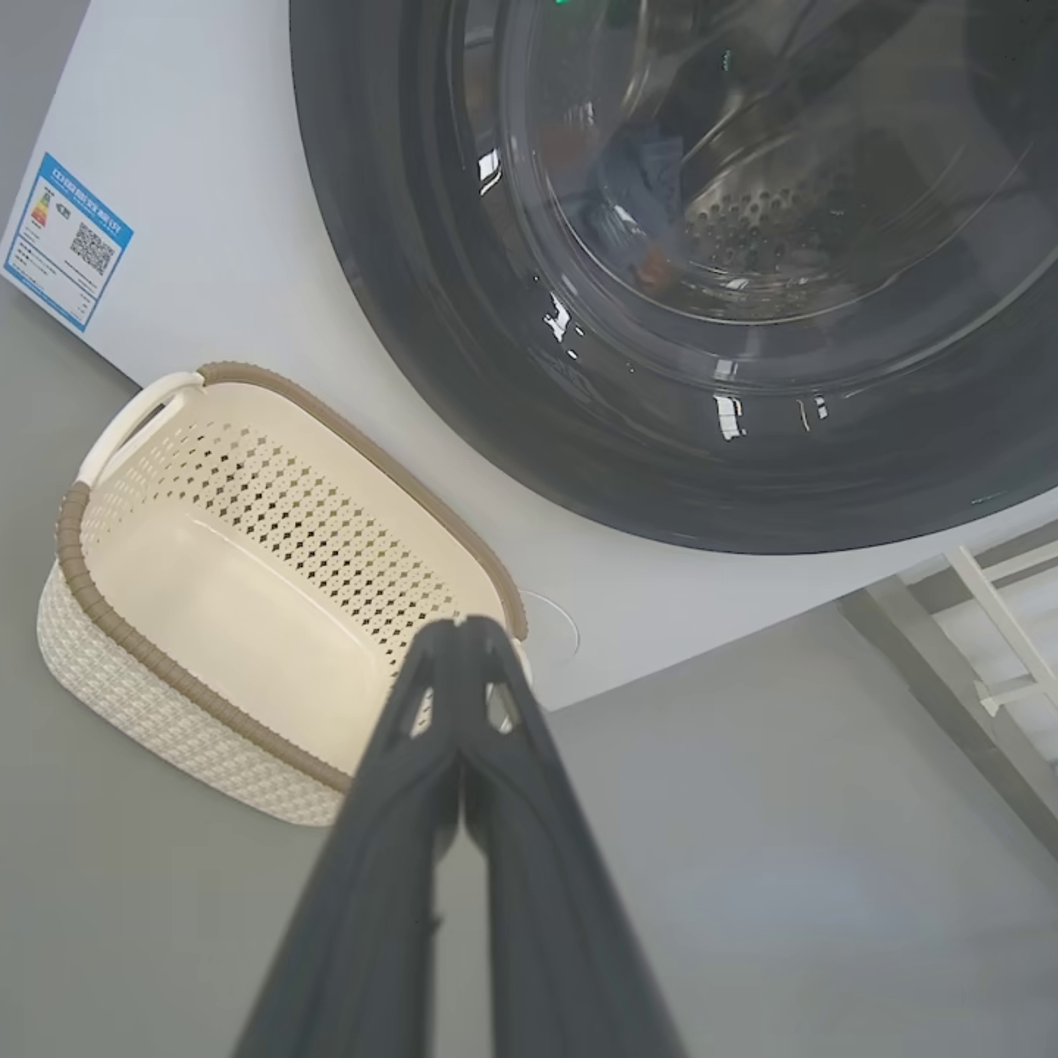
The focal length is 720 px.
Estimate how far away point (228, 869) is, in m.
0.434
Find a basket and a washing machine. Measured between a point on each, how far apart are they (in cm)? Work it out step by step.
Basket: pixel (260, 553), depth: about 55.3 cm
Washing machine: pixel (776, 284), depth: about 38.5 cm
Gap across the image: about 36.4 cm
Depth gap = 55.3 - 38.5 = 16.8 cm
Total distance = sqrt(gap across the image^2 + depth gap^2) = sqrt(36.4^2 + 16.8^2) = 40.1 cm
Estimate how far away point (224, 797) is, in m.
0.453
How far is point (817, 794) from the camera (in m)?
1.014
